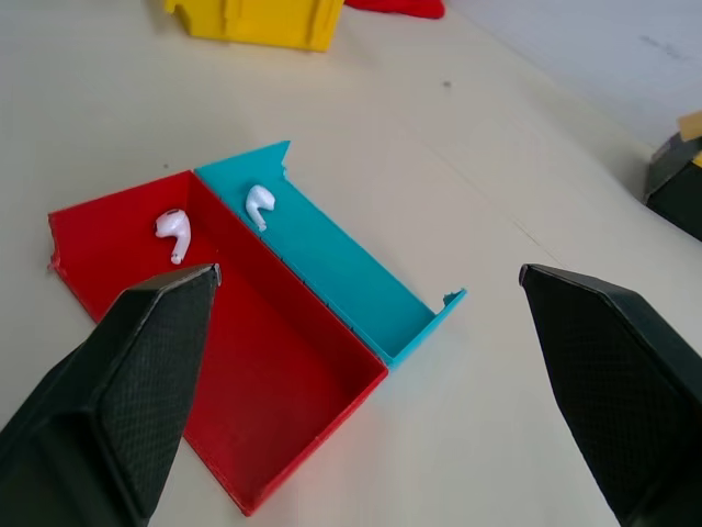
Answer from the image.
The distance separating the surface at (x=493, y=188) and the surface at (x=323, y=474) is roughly 337 millimeters.
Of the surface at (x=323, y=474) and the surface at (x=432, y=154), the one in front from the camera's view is the surface at (x=323, y=474).
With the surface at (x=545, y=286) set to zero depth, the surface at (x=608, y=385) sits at -21 millimeters.
